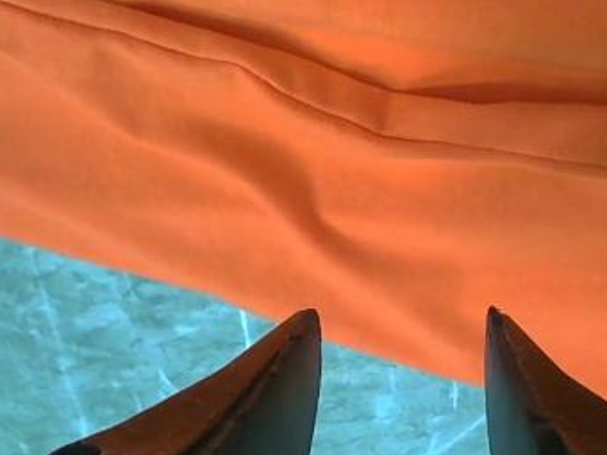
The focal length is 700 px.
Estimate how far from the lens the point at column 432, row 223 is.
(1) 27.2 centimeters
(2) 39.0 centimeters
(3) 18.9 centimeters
3
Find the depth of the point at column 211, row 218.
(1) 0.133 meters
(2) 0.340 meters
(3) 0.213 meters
3
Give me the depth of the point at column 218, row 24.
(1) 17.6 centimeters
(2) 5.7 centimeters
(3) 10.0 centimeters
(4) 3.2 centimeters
1
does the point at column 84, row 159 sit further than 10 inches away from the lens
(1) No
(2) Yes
1
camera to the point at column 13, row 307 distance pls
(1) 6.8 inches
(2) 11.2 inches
2
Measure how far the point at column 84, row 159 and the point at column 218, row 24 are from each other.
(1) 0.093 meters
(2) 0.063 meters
2
